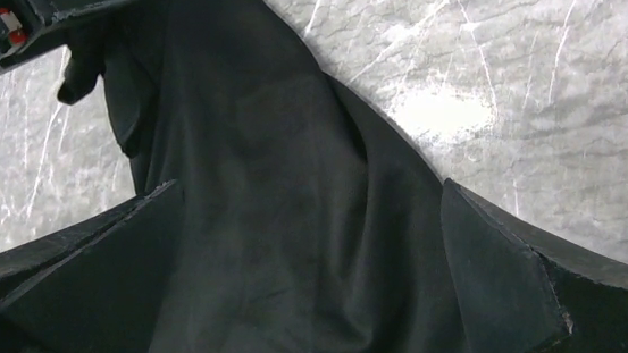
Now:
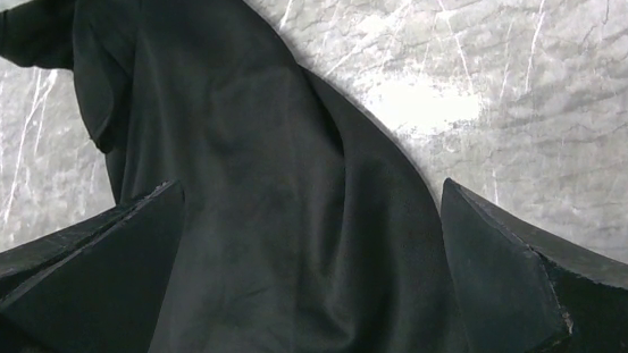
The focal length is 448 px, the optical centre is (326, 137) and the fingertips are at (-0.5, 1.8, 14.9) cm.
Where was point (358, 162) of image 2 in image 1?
[380, 169]
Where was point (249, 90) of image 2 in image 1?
[273, 96]
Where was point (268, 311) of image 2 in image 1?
[287, 313]
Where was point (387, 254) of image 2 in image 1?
[407, 260]
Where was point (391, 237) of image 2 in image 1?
[411, 243]
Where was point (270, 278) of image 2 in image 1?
[290, 280]
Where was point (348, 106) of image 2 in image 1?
[370, 113]
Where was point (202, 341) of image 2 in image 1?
[221, 340]
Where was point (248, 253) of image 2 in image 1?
[268, 255]
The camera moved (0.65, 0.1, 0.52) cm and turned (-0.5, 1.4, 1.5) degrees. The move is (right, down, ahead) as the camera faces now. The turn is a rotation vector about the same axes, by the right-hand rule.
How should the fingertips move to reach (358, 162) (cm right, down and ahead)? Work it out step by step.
In image 1: (380, 169)
Lens distortion: small
Without the rotation = (380, 169) rotated by (0.5, -1.4, -1.5) degrees = (370, 164)
Parallax in x = 370 − 358 = 12 px
Pixels from centre = 370 − 326 = 44 px
Depth = (focal length × move right − pixels from centre × move ahead) ÷ parallax = (448 × 0.65 − 44 × 0.52) ÷ 12 = (291.2 − 22.88) ÷ 12 = 268.32 ÷ 12 = 22.4 cm
Right of the camera = (x − centre x) × depth ÷ focal length = (358 − 326) × 22.4 ÷ 448 = 1.6 cm
Down from the camera = (y − centre y) × depth ÷ focal length = (162 − 137) × 22.4 ÷ 448 = 1.2 cm
From the fingertips = (right, down, depth) − fingertips = (1.6, 1.2, 22.4) − (-0.5, 1.8, 14.9) = (2.1, -0.6, 7.5) cm
Is that point where the fingertips would close? no
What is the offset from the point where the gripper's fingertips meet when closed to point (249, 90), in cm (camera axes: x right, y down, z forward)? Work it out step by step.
In image 1: (273, 96)
Lens distortion: small
Without the rotation = (273, 96) rotated by (0.5, -1.4, -1.5) degrees = (261, 93)
Parallax in x = 261 − 249 = 12 px
Pixels from centre = 261 − 326 = -65 px
Depth = (focal length × move right − pixels from centre × move ahead) ÷ parallax = (448 × 0.65 − (-65) × 0.52) ÷ 12 = (291.2 − (-33.8)) ÷ 12 = 325 ÷ 12 = 27.1 cm
Right of the camera = (x − centre x) × depth ÷ focal length = (249 − 326) × 27.1 ÷ 448 = -4.7 cm
Down from the camera = (y − centre y) × depth ÷ focal length = (90 − 137) × 27.1 ÷ 448 = -2.8 cm
From the fingertips = (right, down, depth) − fingertips = (-4.7, -2.8, 27.1) − (-0.5, 1.8, 14.9) = (-4.2, -4.6, 12.2) cm
Is that point where the fingertips would close? no
